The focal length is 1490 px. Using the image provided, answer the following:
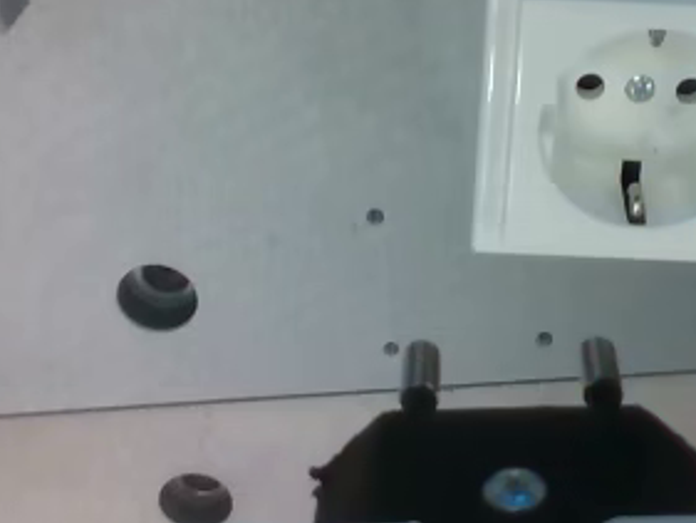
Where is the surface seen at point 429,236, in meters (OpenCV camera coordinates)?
(0.018, -0.006, 0.337)

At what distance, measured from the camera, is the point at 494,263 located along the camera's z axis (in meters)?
0.340

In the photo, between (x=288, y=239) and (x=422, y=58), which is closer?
(x=422, y=58)

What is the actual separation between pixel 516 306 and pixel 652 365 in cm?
3.7

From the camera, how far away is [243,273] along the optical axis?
1.135 feet

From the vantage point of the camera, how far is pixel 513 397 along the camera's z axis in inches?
14.18

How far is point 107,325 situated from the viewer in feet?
1.169

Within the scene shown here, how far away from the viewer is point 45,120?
1.076 ft

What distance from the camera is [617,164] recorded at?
0.937 ft

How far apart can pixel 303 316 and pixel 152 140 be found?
0.181 ft

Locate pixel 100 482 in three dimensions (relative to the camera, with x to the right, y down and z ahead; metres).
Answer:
(-0.060, 0.054, 0.381)

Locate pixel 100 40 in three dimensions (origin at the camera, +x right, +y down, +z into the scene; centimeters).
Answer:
(-5.2, -4.6, 31.7)

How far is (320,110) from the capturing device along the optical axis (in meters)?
0.323

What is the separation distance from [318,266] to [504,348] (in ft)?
0.159

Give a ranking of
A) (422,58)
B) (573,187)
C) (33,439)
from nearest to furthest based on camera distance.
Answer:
(573,187) < (422,58) < (33,439)

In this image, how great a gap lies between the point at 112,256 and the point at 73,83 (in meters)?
0.043

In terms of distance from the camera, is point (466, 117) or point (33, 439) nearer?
point (466, 117)

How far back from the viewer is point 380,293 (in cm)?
34.7

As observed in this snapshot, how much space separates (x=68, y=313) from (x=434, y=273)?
0.085 meters

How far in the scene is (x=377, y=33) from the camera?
0.312m

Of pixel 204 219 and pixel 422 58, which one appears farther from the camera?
pixel 204 219

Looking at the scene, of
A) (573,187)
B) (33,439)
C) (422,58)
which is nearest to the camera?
(573,187)

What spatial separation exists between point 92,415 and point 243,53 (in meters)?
0.104
